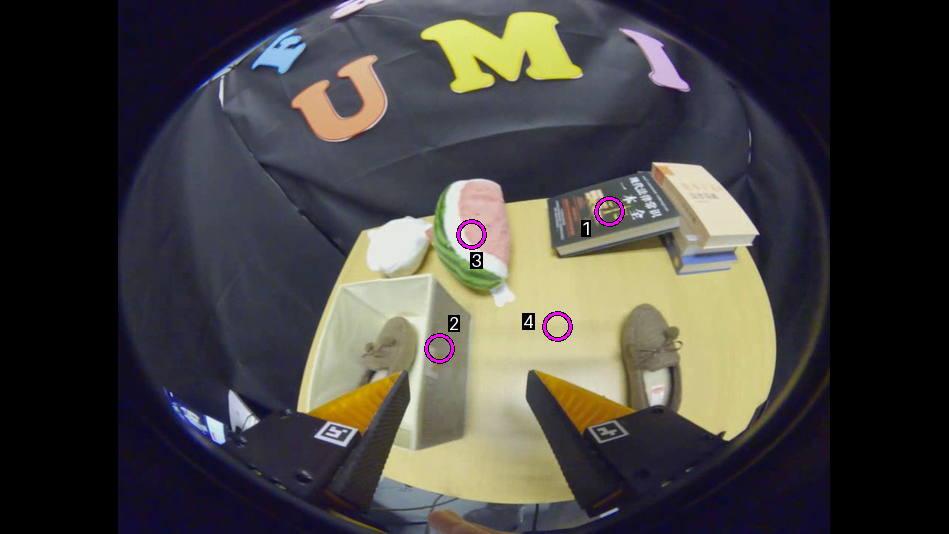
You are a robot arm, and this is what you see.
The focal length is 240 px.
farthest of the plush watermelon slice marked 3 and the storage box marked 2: plush watermelon slice
